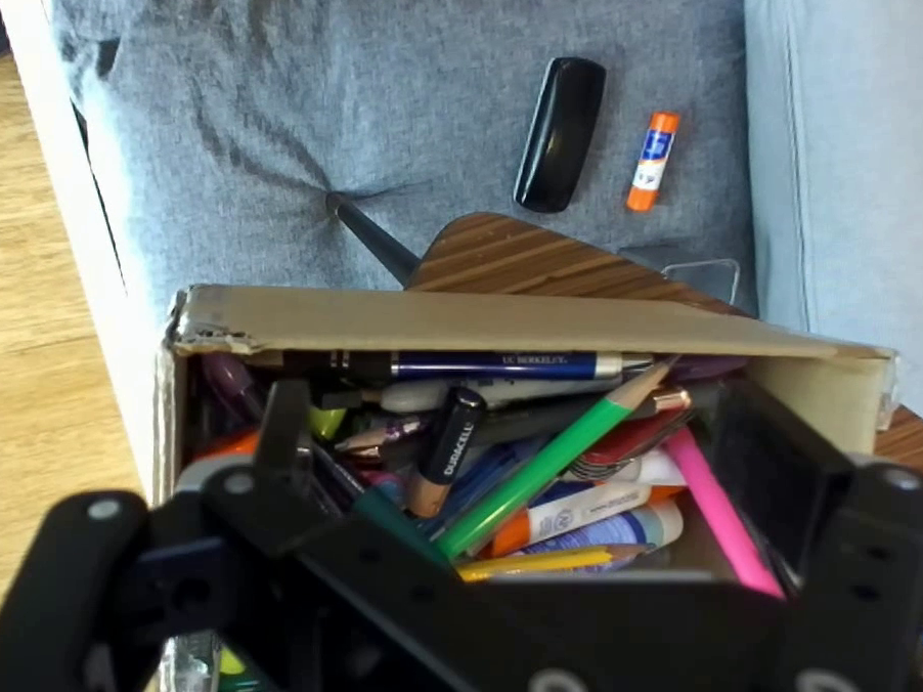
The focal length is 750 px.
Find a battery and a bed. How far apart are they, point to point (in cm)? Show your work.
Battery: at (446, 447), depth: about 25.4 cm
Bed: at (347, 78), depth: about 74.8 cm
Difference in the image plane: about 29.4 cm
Depth difference = 74.8 - 25.4 = 49.4 cm
Straight-line distance = sqrt(difference in the image plane^2 + depth difference^2) = sqrt(29.4^2 + 49.4^2) = 57.5 cm
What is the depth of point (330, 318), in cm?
23.5
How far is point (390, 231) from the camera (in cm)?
78.4
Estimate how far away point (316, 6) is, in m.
0.75
